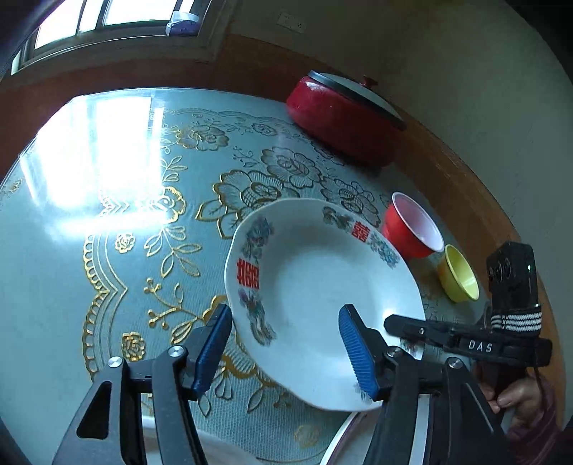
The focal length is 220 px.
**Can you estimate how far the point at (204,291) is from the point at (383,292) (centimeters)?**
17.5

**Depth estimate for the point at (208,373), please. (in centimeters)**
7.3

**Figure out whether the point at (195,408) or the point at (204,291) is nearer the camera.**
point at (195,408)

**In this picture, how far from the camera is the point at (237,181) (centimeters)?**
26.2

**From the viewpoint of this shot, is the point at (449,193) under 200 cm away? Reply YES or NO.**
YES

**Tell me the distance between the camera and the point at (383,292). (in centimeters)**
21.3

